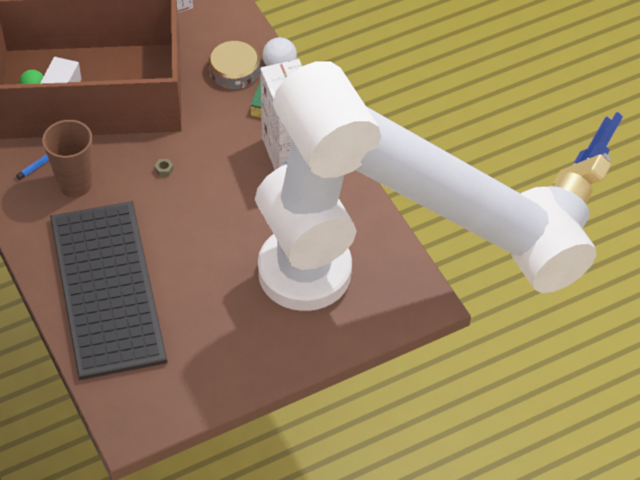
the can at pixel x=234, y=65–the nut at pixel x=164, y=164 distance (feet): 0.7
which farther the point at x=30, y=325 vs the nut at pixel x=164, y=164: point at x=30, y=325
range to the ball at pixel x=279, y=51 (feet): 8.6
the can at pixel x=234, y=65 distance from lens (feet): 8.7
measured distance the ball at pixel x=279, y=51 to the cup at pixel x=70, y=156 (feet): 1.4
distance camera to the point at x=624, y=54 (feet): 12.4
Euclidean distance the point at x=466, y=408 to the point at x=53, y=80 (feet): 3.6
